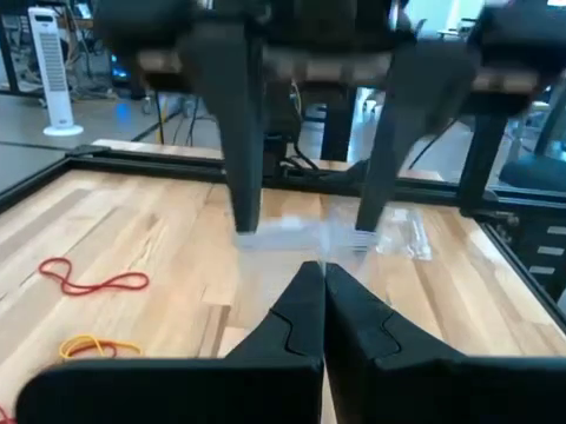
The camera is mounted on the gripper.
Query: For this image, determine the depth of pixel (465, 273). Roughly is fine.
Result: 50 cm
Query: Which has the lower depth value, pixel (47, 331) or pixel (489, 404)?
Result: pixel (489, 404)
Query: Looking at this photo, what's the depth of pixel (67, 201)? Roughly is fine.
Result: 60 cm
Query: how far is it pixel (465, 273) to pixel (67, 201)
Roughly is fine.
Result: 59 cm
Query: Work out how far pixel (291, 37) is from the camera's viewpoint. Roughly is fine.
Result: 16 cm
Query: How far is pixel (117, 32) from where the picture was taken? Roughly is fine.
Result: 16 cm
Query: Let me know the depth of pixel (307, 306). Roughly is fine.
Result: 8 cm
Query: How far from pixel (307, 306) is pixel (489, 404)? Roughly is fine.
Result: 4 cm
